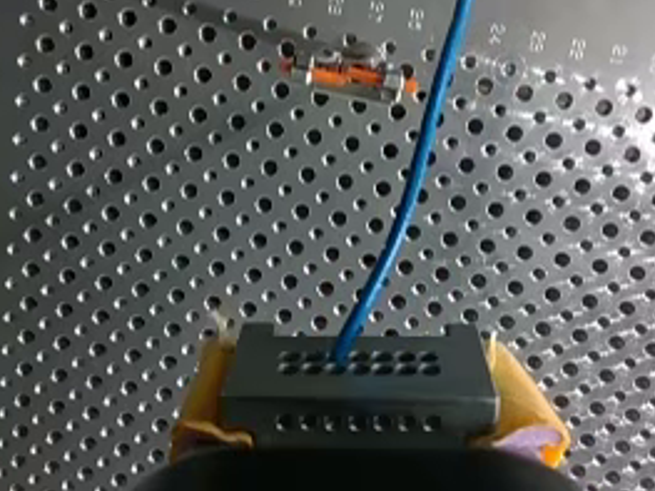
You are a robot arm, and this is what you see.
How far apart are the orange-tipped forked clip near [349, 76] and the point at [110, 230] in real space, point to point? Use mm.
226
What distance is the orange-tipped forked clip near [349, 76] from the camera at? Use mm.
222
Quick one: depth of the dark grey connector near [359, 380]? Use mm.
115
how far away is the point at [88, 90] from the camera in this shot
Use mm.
393
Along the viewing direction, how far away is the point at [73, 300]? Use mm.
419
